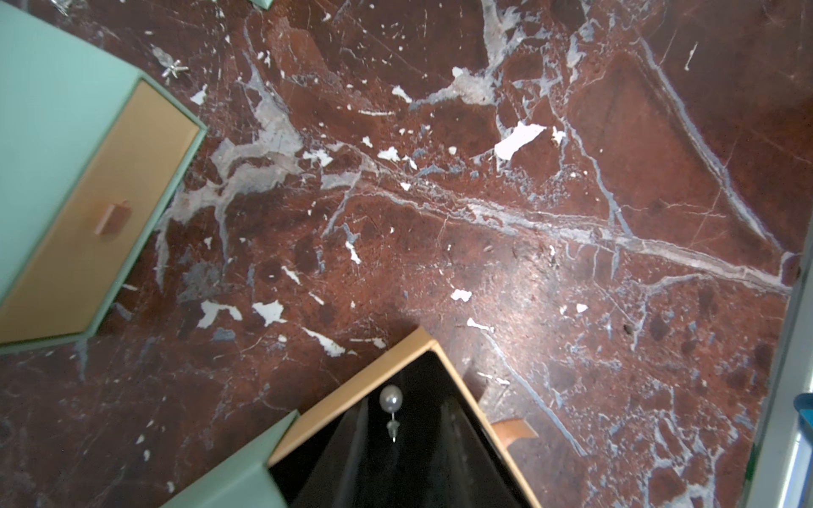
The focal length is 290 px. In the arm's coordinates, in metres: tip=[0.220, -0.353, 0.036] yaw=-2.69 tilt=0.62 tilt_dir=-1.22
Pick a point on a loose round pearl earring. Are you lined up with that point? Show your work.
Loose round pearl earring: at (390, 403)
Spot straight below the gripper: (404, 410)
Offset right in the image ≈ -0.005 m
Offset up in the image ≈ 0.004 m
Image right, in the arm's axes = (cos(yaw), sin(yaw)) = (cos(-2.69), sin(-2.69)) = (-0.900, -0.436)
Image up, in the arm's axes = (-sin(yaw), cos(yaw)) = (0.436, -0.900)
Move = offset right · image right + offset up · image up = -0.005 · (-0.900, -0.436) + 0.004 · (0.436, -0.900) = (0.006, -0.001) m
New position = tip + move = (0.220, -0.353) + (0.006, -0.001) = (0.226, -0.354) m
Distance to move = √(0.006² + (-0.001)²) = 0.006 m
Lined up (within 0.02 m)? 0.006 < 0.02, so yes
